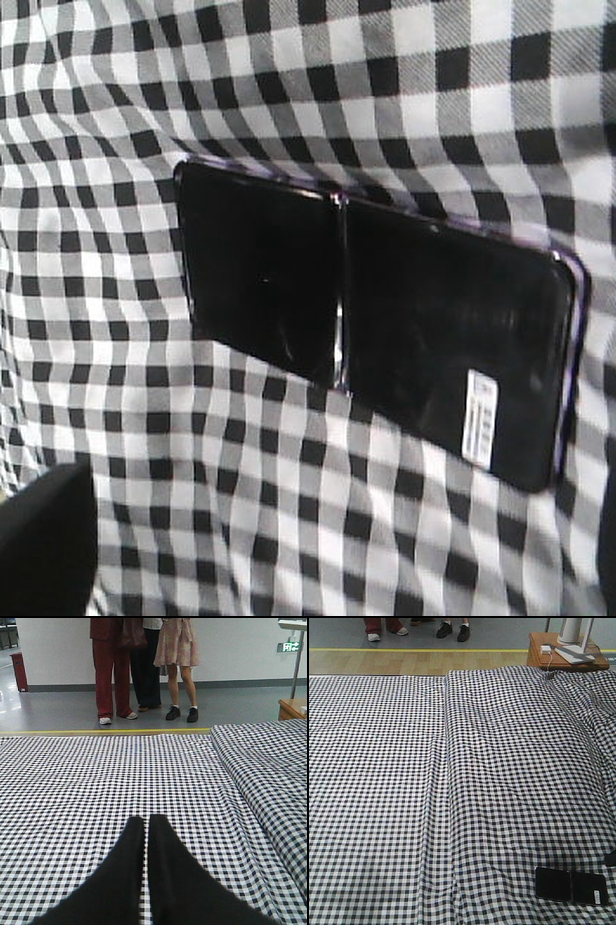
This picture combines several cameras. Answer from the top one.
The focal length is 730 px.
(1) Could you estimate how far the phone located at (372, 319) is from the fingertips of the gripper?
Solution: 4.8 inches
